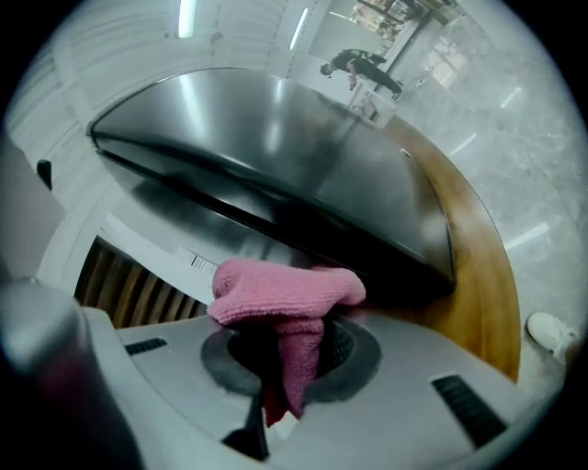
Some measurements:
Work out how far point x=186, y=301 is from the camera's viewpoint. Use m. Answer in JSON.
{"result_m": 1.95}
